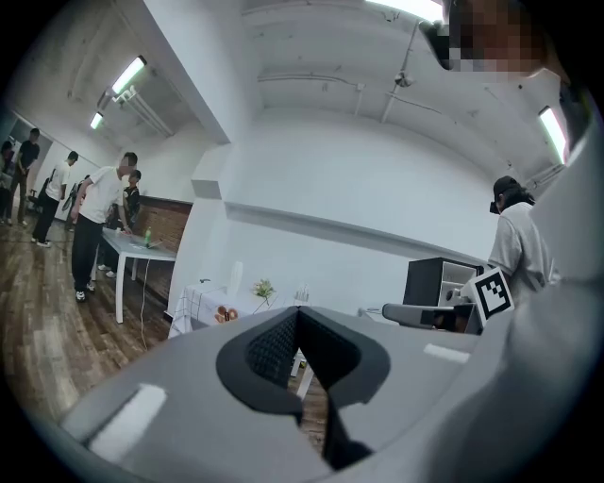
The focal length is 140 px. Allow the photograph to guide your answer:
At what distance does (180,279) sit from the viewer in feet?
4.062

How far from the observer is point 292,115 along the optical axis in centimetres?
158.2

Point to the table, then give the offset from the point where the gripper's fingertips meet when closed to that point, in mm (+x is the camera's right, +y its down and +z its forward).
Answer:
[194, 303], offset (-575, 296, 522)

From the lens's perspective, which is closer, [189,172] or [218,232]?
[218,232]

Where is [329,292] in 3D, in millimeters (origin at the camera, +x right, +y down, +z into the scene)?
(283, 508, 1277)

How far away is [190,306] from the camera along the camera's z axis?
24.86 inches

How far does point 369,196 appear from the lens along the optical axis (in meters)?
1.268

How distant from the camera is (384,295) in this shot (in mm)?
1220

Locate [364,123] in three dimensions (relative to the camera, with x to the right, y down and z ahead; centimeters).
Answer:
(85.9, -153.6, 147.8)

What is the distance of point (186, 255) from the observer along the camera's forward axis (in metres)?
1.283

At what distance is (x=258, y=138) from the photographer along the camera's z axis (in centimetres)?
153.0

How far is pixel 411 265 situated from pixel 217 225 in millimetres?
1798

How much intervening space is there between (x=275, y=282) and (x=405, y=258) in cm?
134.5

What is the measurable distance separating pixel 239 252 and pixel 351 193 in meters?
1.276

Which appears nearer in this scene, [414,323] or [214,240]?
[414,323]

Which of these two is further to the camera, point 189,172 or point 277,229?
point 189,172

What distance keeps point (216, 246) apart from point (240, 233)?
295mm

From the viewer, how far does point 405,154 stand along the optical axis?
1345mm
